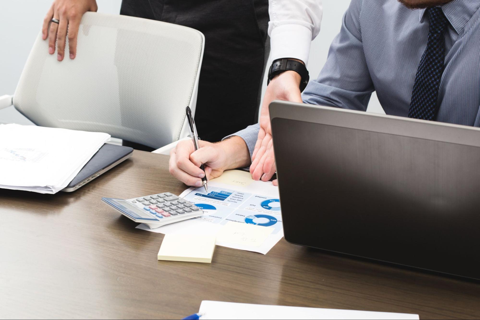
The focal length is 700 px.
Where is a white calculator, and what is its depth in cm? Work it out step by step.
Pixel: (155, 208)
Opposite edges: (101, 199), (202, 211)
Apparent size = √((202 − 101)² + (211 − 199)²) = 102 px
Physical size ≈ 14.3 cm
Depth = focal length × physical size ÷ apparent size = 700 × 14.3 ÷ 102 = 98.1 cm
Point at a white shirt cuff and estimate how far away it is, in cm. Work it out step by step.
Pixel: (290, 42)
Opposite edges: (270, 41), (310, 42)
Apparent size = √((310 − 270)² + (42 − 41)²) = 40 px
Physical size ≈ 7.8 cm
Depth = focal length × physical size ÷ apparent size = 700 × 7.8 ÷ 40 = 136.5 cm
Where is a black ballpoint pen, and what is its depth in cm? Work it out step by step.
Pixel: (196, 142)
Opposite edges: (187, 106), (207, 191)
Apparent size = √((207 − 187)² + (191 − 106)²) = 87 px
Physical size ≈ 14.6 cm
Depth = focal length × physical size ÷ apparent size = 700 × 14.6 ÷ 87 = 117.5 cm
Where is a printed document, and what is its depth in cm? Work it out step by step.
Pixel: (233, 213)
Opposite edges: (139, 224), (281, 213)
Apparent size = √((281 − 139)² + (224 − 213)²) = 142 px
Physical size ≈ 20.4 cm
Depth = focal length × physical size ÷ apparent size = 700 × 20.4 ÷ 142 = 100.6 cm
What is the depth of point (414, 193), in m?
0.802
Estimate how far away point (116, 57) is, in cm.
143.4
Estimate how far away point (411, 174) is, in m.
0.795
